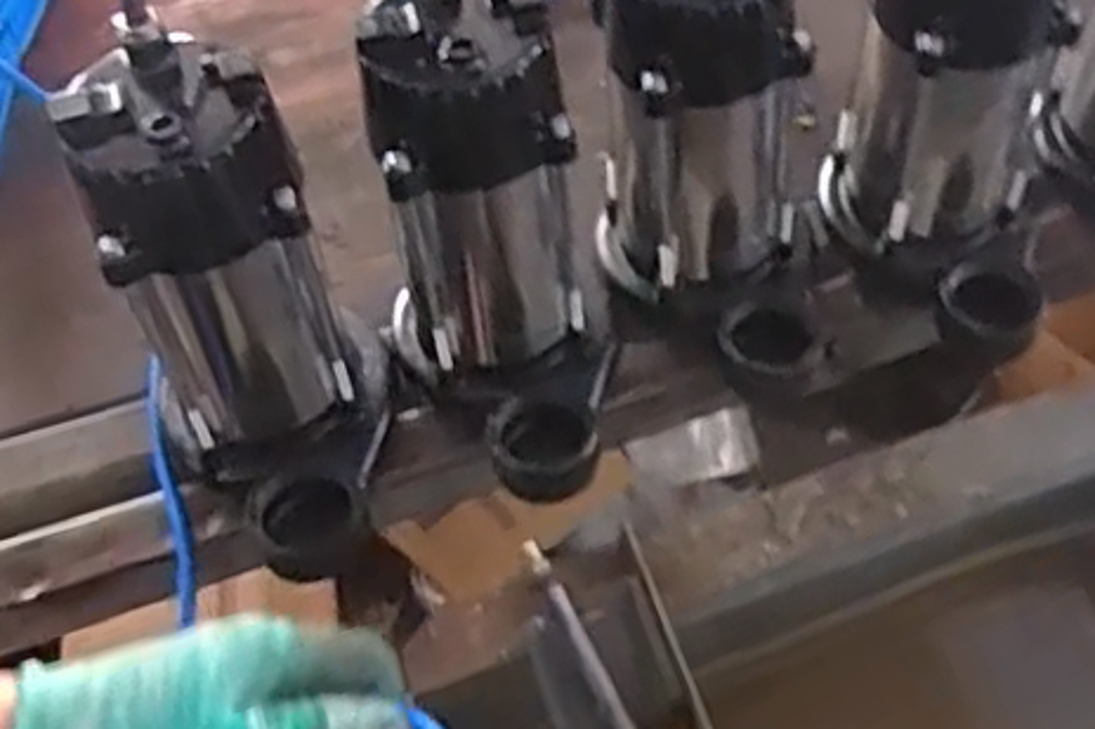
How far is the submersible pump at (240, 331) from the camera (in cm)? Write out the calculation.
Opposite edges: (121, 20), (341, 570)
True size ≈ 27.9 cm
Size in the image = √((341 − 121)² + (570 − 20)²) = 592 px
Focal length ≈ 1340 px
Depth = focal length × true size / size in the image = 1340 × 27.9 / 592 = 63.2 cm
